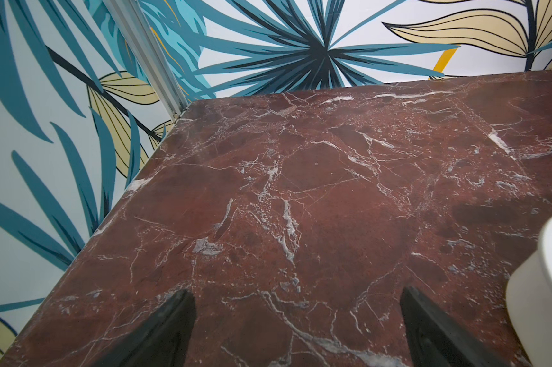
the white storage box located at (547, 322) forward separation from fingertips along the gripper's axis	0.5 centimeters
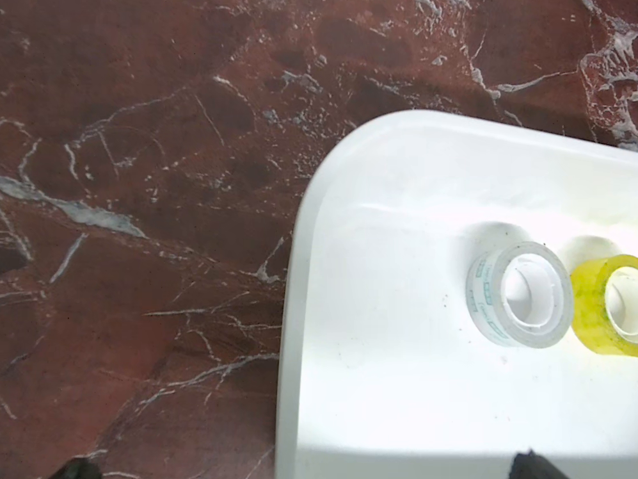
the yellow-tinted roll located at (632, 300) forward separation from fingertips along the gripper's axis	13.0 centimeters
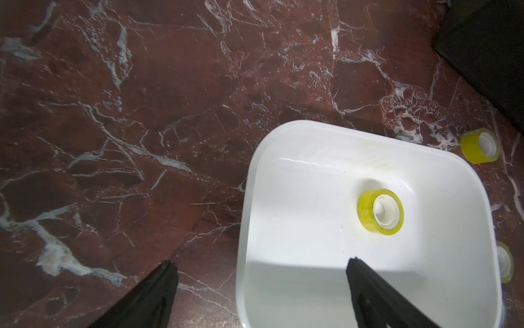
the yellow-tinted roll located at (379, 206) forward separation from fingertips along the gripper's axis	11.6 centimeters
